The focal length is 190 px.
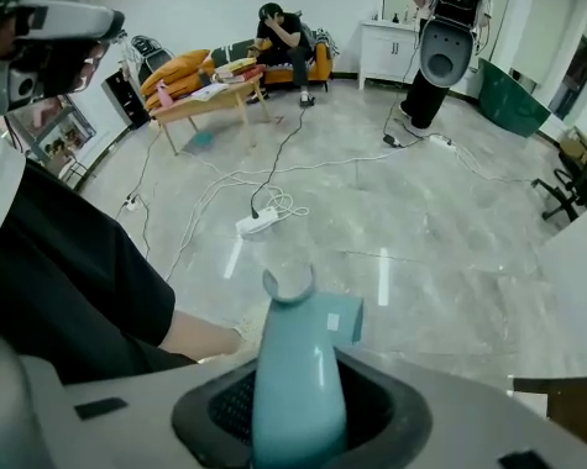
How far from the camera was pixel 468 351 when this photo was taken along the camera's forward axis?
1.595 ft

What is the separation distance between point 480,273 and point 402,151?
92.9 centimetres

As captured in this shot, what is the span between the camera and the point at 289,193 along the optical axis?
105.9 cm

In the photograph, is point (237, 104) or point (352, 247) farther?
point (237, 104)

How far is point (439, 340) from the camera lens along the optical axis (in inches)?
21.45

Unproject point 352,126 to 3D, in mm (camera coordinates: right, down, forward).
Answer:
(462, -882, 1374)

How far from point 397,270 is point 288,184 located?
0.76 metres

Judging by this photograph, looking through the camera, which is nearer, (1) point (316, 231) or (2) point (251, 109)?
(1) point (316, 231)

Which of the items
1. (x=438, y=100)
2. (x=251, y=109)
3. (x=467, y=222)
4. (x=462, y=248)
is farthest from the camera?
(x=251, y=109)

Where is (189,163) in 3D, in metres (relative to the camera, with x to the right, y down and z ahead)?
(-0.864, -0.603, 1.439)

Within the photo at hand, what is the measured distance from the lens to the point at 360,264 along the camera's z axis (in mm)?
773

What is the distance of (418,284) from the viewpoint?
68.2 centimetres

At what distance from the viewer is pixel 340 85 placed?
1.94 m

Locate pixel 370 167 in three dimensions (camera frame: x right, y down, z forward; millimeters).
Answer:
(470, -429, 1090)

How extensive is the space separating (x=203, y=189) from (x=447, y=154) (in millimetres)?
1767

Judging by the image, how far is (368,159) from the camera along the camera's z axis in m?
1.13

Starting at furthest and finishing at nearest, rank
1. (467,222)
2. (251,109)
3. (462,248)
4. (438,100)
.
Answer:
1. (251,109)
2. (438,100)
3. (467,222)
4. (462,248)

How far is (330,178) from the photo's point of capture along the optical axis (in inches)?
42.46

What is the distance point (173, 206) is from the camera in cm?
118.4

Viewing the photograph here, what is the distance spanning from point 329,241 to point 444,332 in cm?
64.2

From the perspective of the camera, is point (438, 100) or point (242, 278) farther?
point (438, 100)

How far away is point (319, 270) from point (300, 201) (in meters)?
0.41

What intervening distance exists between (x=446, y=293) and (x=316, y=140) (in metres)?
1.27
